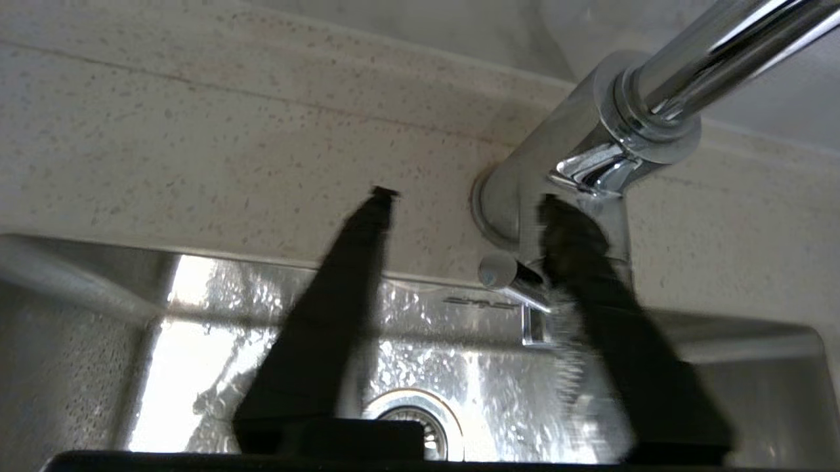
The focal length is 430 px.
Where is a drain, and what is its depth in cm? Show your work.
Pixel: (407, 404)
Edges: (382, 395), (463, 449)
Size in pixels = sqrt((463 - 382)**2 + (449 - 395)**2) = 97 px
Physical size ~ 9.6 cm
Depth = focal length * physical size / size in pixels = 430 * 9.6 / 97 = 42.6 cm
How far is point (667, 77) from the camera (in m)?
0.130
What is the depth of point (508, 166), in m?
0.211
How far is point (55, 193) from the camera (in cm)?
18.0
